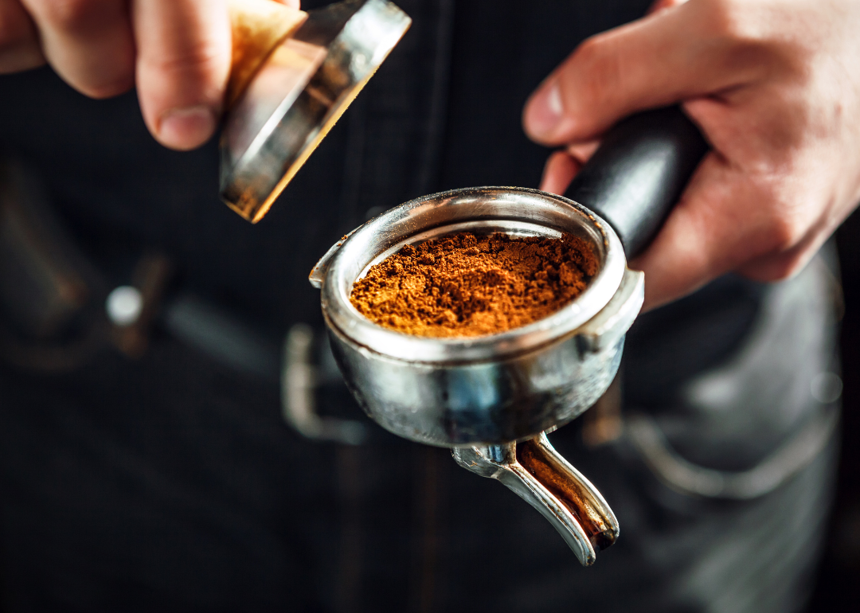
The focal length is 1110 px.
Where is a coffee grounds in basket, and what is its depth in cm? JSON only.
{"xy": [474, 283], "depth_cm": 24.9}
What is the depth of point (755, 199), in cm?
31.4
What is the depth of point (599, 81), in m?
0.327
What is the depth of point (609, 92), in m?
0.324
